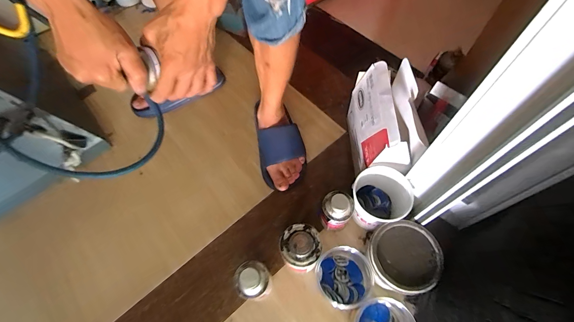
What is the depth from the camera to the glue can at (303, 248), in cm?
57.2
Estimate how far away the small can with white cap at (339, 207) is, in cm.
61.0
